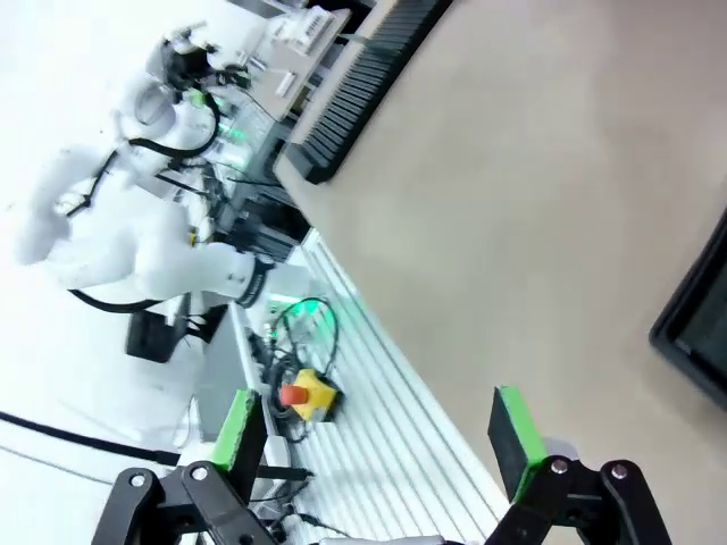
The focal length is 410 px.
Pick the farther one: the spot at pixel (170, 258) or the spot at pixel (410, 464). The spot at pixel (170, 258), by depth.
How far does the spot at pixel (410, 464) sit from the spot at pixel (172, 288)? Looks like 566 millimeters.
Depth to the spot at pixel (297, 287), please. Around 930 millimeters.
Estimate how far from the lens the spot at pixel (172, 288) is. About 769 millimeters.
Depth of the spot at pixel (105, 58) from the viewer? The depth is 2937 millimeters.
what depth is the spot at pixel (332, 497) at Somewhere near 682 millimeters.
